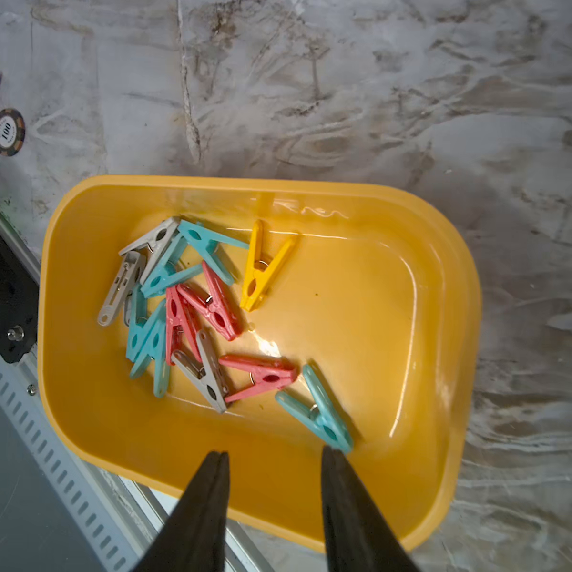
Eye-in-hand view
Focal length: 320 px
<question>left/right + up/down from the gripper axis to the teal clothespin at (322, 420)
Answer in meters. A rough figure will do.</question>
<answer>It's 0.03 m right and 0.08 m down.</answer>
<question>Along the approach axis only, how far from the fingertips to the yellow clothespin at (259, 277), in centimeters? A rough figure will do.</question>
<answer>It's 13 cm.</answer>
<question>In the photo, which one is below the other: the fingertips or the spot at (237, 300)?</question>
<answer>The fingertips appear below the spot at (237, 300) in the photo.</answer>
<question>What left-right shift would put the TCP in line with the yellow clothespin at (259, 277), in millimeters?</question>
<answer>About 13 mm left.</answer>
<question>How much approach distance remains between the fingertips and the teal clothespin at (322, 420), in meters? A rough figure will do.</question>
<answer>0.09 m forward.</answer>
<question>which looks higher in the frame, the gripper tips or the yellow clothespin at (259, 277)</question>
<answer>The yellow clothespin at (259, 277) is higher in the frame.</answer>
